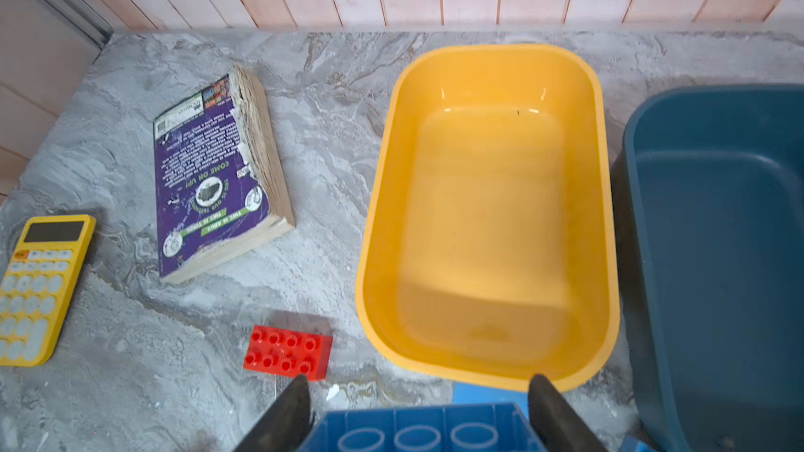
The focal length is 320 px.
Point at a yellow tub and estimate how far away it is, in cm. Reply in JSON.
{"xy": [489, 301], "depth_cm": 25.3}
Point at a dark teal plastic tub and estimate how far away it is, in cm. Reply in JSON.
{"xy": [753, 173], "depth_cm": 25.7}
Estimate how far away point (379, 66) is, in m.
0.373
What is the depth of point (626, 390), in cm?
22.2
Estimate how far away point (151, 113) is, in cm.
40.8
